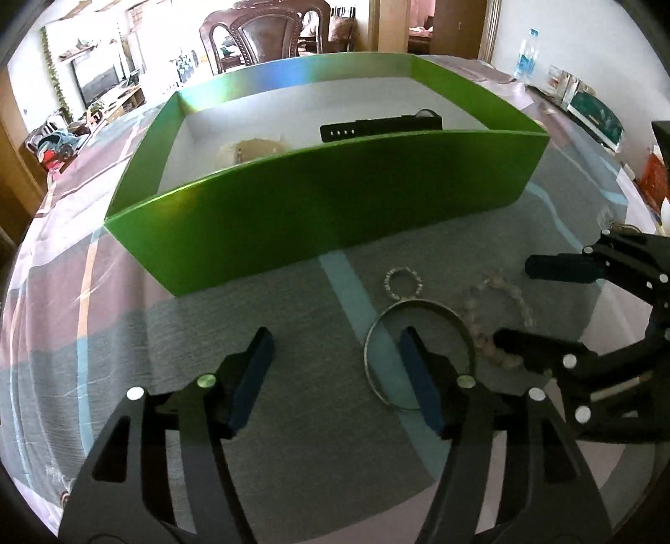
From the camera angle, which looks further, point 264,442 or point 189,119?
point 189,119

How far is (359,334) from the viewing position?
0.419ft

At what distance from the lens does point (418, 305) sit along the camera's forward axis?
134 mm

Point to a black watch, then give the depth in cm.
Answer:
[381, 124], 20.4 cm

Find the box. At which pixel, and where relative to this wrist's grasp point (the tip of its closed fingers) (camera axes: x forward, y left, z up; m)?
(335, 209), offset (-0.006, 0.000, 0.062)

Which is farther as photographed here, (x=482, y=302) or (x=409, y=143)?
(x=482, y=302)

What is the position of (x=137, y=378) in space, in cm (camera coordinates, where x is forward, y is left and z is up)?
(10.8, 11.7, -6.7)

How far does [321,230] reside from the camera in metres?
0.134

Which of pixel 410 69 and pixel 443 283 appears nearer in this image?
pixel 443 283

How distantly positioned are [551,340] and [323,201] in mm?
129

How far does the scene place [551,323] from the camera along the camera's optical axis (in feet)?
0.403

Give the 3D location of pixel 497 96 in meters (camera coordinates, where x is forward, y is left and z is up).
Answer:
(0.149, -0.136, 0.142)

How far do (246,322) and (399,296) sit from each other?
85 millimetres

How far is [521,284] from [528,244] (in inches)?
1.61

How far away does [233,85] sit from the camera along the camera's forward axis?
203mm

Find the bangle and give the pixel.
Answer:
[419, 310]

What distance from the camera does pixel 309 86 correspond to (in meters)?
0.232

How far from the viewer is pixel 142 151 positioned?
0.118m

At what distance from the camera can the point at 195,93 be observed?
0.631 ft

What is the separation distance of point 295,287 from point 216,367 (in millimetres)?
63
